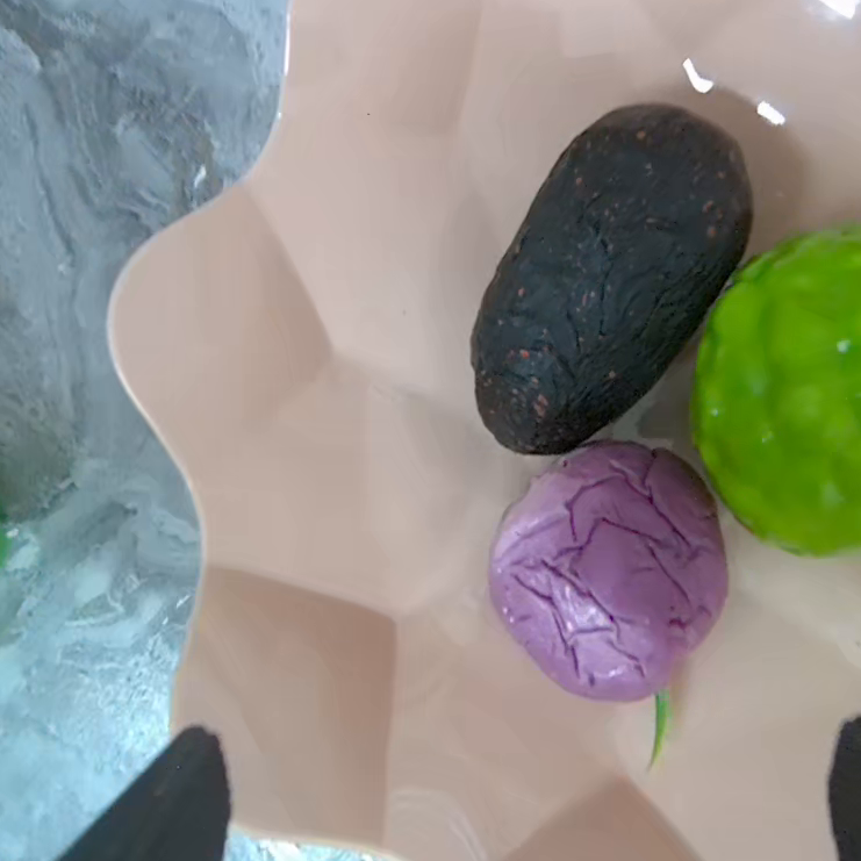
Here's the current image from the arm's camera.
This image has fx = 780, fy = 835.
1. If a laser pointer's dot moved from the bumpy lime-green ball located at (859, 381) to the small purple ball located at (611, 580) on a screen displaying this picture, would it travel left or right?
Left
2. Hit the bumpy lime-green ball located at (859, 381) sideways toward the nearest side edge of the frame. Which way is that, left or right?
Right
